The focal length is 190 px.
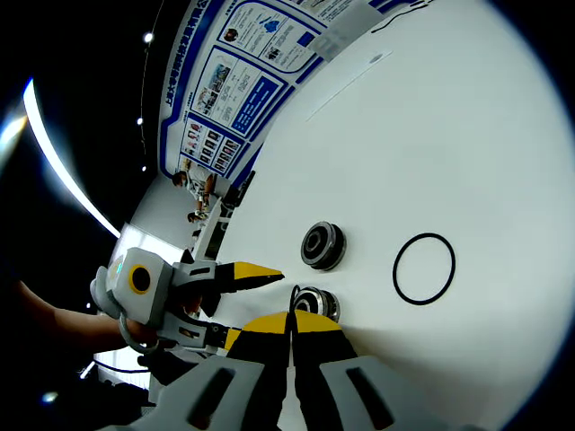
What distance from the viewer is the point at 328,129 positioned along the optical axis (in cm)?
30.8

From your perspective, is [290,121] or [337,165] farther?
[290,121]

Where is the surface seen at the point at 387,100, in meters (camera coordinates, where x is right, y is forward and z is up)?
(0.128, 0.191, 0.162)

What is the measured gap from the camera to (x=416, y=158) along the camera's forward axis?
127 millimetres

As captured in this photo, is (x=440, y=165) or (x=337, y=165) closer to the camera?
(x=440, y=165)

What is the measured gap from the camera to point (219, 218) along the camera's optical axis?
2.093m

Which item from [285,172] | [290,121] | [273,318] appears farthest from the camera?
[290,121]

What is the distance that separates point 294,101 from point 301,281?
0.924 m

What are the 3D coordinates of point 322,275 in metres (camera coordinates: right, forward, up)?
(0.028, 0.168, -0.049)

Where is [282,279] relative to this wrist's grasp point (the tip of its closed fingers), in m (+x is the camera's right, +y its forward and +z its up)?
(-0.014, 0.093, -0.007)

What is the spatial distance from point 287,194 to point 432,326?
28.6 centimetres

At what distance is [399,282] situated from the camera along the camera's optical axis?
0.103m

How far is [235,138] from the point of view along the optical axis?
8.963 ft

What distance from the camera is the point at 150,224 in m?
3.631

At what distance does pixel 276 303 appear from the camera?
20.6 cm

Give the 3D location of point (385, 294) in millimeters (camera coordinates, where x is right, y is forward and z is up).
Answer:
(62, 107, -47)

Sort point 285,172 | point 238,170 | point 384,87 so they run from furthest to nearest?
point 238,170, point 285,172, point 384,87

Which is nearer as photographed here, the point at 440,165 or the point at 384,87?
the point at 440,165

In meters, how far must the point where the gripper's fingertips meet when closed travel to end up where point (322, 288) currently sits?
0.041

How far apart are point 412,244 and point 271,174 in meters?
0.422

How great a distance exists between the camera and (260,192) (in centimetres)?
49.7

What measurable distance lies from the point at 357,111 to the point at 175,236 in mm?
4607

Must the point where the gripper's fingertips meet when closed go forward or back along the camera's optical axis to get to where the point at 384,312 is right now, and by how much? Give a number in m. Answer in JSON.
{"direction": "back", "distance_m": 0.024}

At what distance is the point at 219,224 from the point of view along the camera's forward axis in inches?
84.47

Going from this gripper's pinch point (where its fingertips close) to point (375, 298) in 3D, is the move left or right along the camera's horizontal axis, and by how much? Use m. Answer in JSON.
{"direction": "right", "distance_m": 0.053}

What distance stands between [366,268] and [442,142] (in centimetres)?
12.0

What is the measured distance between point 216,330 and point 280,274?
0.271 ft
